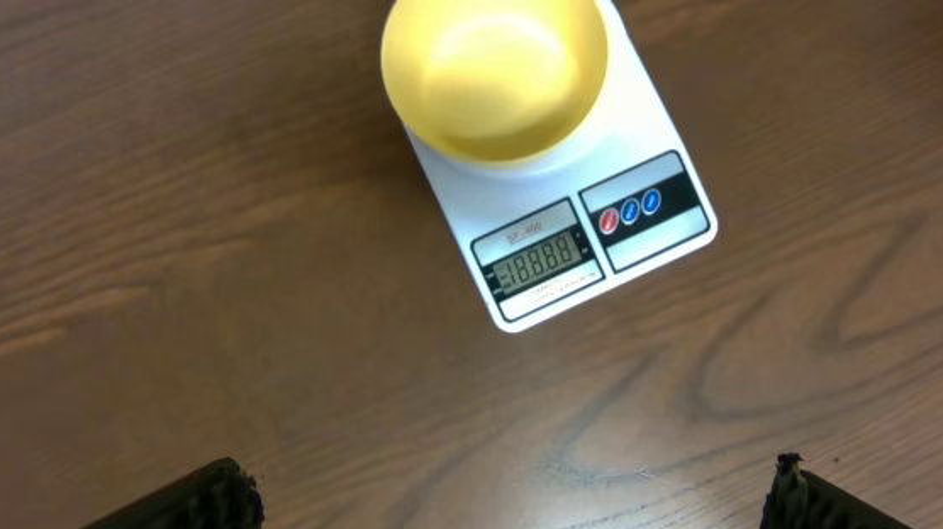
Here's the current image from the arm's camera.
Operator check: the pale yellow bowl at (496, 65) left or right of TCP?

left

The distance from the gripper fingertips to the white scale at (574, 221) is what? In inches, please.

10 inches

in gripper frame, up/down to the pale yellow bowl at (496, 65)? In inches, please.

2 inches up

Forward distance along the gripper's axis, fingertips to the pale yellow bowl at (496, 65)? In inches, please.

11 inches

